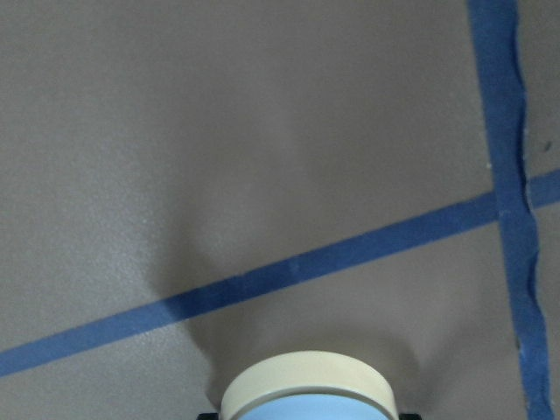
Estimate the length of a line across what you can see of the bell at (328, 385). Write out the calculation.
Actual size ≈ 5.7 cm
Edge pixels: (228, 385), (389, 385)
Size in the image = 389 - 228 = 161 px
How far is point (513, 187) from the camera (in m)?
0.122
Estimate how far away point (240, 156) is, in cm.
11.4
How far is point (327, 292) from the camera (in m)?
0.138
